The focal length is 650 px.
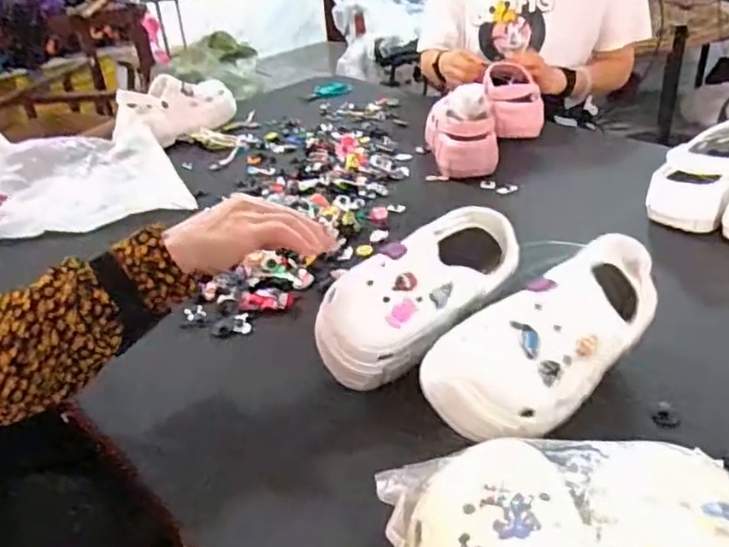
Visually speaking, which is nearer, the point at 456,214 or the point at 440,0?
the point at 456,214

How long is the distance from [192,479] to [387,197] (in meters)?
0.55

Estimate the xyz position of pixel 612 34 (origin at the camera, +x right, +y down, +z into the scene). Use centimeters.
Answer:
(52.2, -50.3, 138.3)

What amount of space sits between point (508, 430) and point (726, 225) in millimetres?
497

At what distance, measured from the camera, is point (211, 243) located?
57.9cm

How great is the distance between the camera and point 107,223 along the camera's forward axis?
1.02 m

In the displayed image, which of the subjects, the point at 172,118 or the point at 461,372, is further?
the point at 172,118

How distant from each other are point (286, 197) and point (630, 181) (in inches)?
20.55

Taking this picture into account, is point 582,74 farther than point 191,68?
No

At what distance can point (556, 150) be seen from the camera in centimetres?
112.8

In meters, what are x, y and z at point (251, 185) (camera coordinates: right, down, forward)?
(-0.188, -0.145, 1.087)

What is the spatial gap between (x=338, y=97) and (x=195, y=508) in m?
1.07

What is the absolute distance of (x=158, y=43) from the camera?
2.62 metres

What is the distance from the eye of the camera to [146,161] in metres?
1.12

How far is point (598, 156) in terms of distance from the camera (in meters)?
1.09

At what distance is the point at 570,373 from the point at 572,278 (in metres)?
0.08

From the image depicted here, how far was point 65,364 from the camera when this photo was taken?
54.2 cm

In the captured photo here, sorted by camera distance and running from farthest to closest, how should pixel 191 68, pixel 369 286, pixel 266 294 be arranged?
pixel 191 68
pixel 266 294
pixel 369 286

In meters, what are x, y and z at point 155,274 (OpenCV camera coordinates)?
(-0.182, 0.001, 0.569)

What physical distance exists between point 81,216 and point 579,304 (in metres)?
0.80

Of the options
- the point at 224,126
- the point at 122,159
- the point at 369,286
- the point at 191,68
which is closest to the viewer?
the point at 369,286

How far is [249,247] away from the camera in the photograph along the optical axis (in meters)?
0.60

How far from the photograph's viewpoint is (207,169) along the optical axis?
3.723 feet
